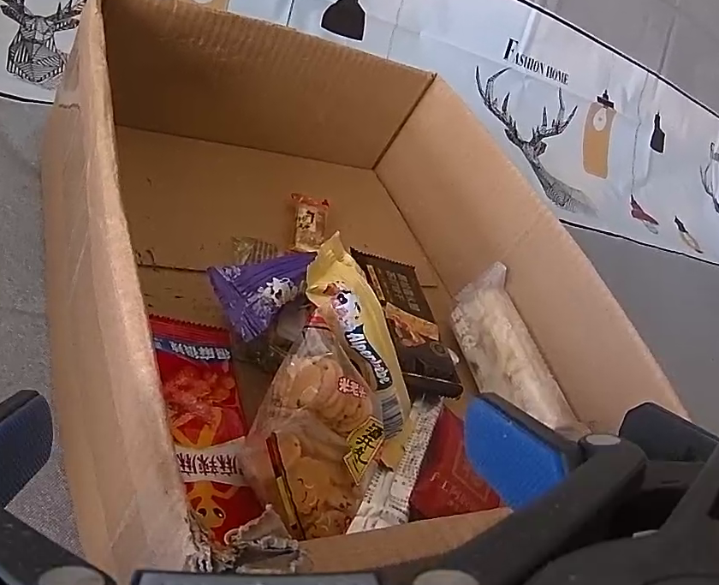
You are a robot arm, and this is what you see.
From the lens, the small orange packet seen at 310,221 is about 43.3 cm away.
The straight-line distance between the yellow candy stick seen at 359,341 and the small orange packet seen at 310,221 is 16.3 cm.
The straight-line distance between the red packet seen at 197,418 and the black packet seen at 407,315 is 16.1 cm.
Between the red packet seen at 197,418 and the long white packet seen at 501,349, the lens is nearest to the red packet.
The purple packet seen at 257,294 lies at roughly 29.4 cm from the camera.
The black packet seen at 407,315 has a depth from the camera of 39.3 cm.
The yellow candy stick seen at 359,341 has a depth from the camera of 28.9 cm.
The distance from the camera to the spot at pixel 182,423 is 26.9 cm.
